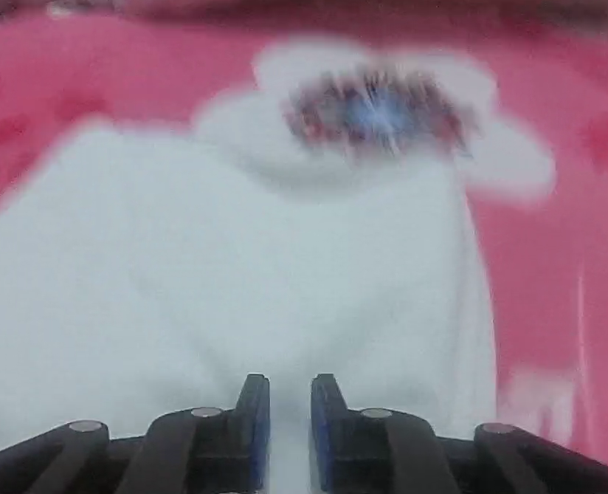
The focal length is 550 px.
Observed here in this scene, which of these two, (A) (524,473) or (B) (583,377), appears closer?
(A) (524,473)

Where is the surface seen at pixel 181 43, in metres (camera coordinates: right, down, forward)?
(-0.120, -0.203, 0.514)

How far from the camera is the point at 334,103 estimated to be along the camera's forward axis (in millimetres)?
413

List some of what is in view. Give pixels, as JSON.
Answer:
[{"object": "garment", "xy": [204, 263]}]

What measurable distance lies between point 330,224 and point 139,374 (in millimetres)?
118

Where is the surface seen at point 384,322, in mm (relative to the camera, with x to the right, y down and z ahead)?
(32, 30, 218)

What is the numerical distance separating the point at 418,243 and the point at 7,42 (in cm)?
59.7

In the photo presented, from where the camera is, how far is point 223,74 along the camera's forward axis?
0.458 metres

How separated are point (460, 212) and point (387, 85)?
188 millimetres

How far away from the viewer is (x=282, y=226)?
0.261m

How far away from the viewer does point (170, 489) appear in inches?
2.60

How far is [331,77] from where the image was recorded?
444 millimetres

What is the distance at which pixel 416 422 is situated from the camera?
0.096 m

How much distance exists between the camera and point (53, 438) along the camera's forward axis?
0.080 metres

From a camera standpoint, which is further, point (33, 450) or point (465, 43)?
point (465, 43)

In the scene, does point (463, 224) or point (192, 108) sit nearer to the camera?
point (463, 224)

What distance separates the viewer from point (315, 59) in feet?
1.540

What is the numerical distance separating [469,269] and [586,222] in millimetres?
107
